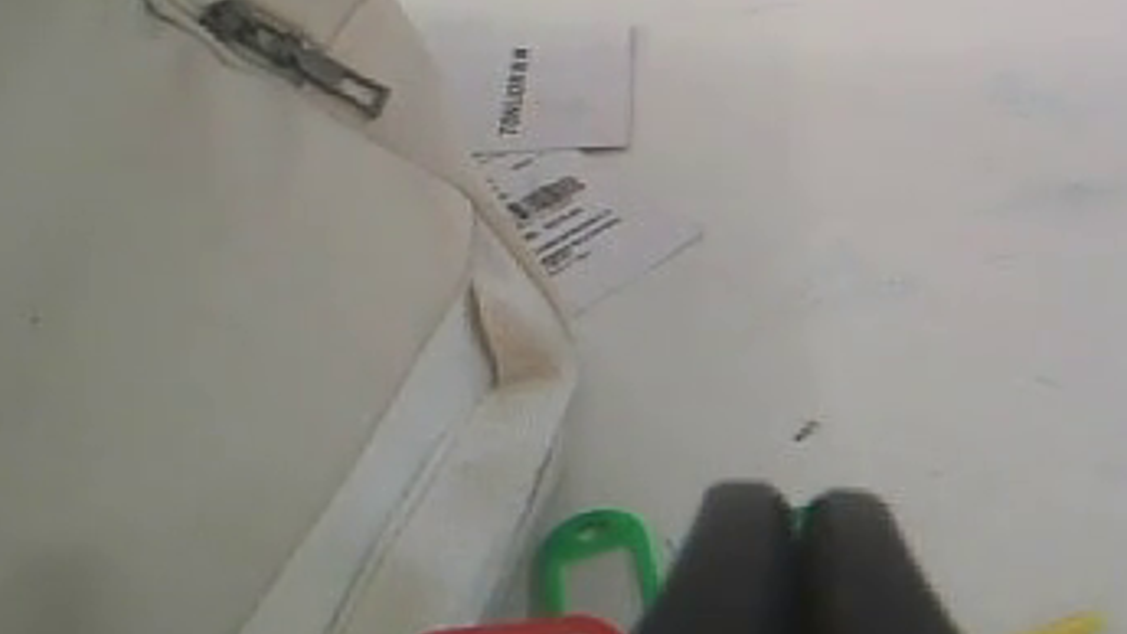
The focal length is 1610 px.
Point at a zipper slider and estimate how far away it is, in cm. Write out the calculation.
Location: (230, 21)
Endpoints: (208, 7), (385, 106)
Size in pixels = √((385 − 208)² + (106 − 7)²) = 203 px
Real size ≈ 4.3 cm
Depth = focal length × real size / size in pixels = 1610 × 4.3 / 203 = 34.1 cm
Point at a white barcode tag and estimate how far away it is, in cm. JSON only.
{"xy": [592, 233], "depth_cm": 42.2}
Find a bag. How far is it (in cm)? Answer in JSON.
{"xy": [164, 341], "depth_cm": 29.1}
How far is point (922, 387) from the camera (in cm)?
36.8
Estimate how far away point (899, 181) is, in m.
0.433
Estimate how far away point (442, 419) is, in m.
0.318
